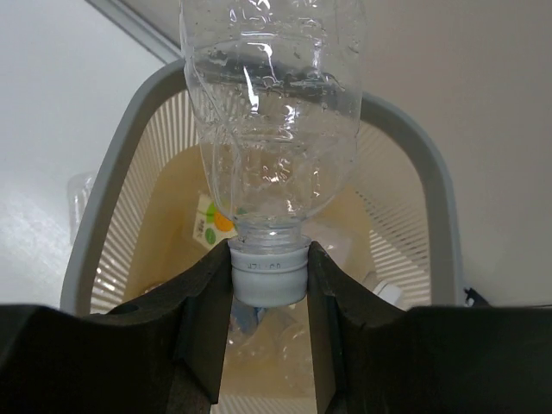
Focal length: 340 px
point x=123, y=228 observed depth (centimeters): 21
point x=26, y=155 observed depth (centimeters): 47
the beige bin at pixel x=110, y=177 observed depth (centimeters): 20
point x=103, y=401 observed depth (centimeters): 5
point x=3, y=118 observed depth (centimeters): 48
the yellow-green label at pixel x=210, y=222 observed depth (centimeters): 32
